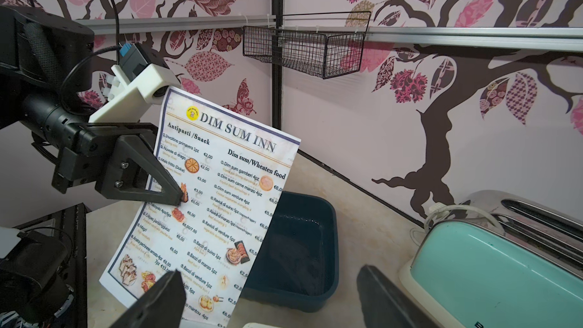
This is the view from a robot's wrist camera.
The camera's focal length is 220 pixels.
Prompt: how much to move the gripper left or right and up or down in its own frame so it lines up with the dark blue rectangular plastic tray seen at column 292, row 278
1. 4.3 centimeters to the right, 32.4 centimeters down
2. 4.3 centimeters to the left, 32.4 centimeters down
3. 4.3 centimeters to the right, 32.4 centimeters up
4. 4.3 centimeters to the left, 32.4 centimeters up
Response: 1. 4.3 centimeters to the right, 32.4 centimeters down

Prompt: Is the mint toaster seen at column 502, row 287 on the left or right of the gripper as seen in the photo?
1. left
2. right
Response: 2. right

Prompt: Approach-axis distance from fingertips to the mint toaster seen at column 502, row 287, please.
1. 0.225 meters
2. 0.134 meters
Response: 2. 0.134 meters

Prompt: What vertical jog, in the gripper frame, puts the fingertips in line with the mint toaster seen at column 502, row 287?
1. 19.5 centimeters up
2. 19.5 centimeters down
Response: 2. 19.5 centimeters down

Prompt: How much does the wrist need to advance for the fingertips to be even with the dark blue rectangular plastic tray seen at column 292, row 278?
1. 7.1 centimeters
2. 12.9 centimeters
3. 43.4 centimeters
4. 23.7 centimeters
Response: 4. 23.7 centimeters

